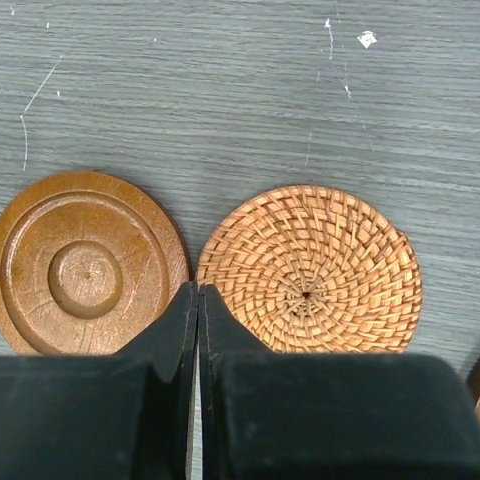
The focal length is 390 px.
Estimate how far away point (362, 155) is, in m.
0.18
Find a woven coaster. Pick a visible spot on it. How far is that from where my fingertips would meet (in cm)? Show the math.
Where the fingertips would meet: pixel (197, 291), depth ≈ 14.9 cm
Woven coaster: pixel (307, 265), depth ≈ 18.6 cm
Forward = object depth − fingertip depth = 18.6 − 14.9 = 3.7 cm
Right of the fingertips ≈ 5.1 cm
Down from the fingertips ≈ -0.8 cm
Total distance = √(forward² + right² + down²) = √(3.7² + 5.1² + (-0.8)²) = 6.4 cm
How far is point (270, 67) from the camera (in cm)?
18.5
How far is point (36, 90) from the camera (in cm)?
20.3
